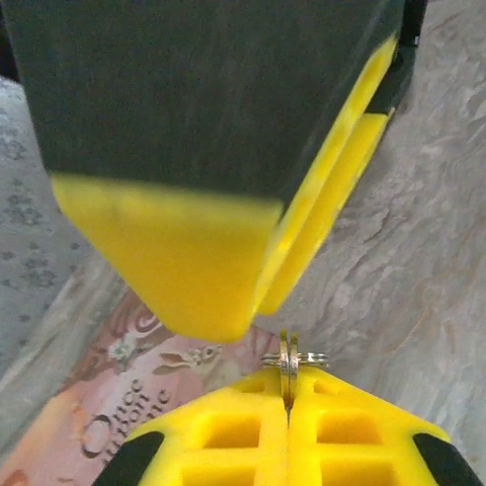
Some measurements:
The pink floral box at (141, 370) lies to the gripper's left.
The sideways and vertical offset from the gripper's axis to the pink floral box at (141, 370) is 10 cm left and 13 cm down.
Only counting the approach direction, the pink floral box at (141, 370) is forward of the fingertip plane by 14 cm.
